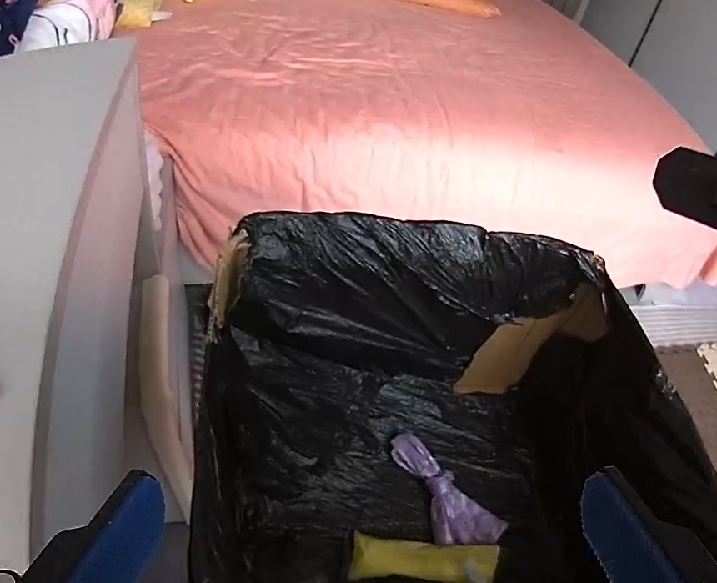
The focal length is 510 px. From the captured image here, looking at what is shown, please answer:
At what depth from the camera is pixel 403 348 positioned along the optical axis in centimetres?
48.7

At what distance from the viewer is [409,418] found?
0.511 m

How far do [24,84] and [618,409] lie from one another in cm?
55.7

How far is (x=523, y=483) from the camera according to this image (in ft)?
1.586

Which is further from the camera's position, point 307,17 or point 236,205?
point 307,17

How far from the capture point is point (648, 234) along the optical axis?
115.7 cm

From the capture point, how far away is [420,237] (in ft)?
1.333

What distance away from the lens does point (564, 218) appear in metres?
1.075

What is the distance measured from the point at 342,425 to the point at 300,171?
0.549 meters

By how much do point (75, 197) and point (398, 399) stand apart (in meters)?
0.365

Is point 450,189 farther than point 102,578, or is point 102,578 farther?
point 450,189

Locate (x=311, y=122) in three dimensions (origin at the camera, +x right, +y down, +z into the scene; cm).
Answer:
(-8.5, -30.5, 88.8)

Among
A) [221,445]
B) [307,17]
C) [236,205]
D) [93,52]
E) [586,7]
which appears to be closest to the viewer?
[221,445]

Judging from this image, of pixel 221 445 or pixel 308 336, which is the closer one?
pixel 221 445

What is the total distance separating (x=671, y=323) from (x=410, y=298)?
1360 mm

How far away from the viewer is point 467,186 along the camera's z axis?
0.990 meters

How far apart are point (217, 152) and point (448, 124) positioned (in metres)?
0.441

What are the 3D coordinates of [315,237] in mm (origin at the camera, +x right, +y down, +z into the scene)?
(-33, -42, 395)

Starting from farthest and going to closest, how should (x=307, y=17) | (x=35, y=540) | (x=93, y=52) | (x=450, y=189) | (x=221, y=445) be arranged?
(x=307, y=17) > (x=450, y=189) > (x=93, y=52) > (x=221, y=445) > (x=35, y=540)

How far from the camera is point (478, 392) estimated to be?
0.553m

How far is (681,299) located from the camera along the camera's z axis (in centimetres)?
151.2

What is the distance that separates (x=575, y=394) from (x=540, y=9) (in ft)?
6.257

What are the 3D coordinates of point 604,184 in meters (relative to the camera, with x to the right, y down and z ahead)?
(0.541, -0.248, 1.038)
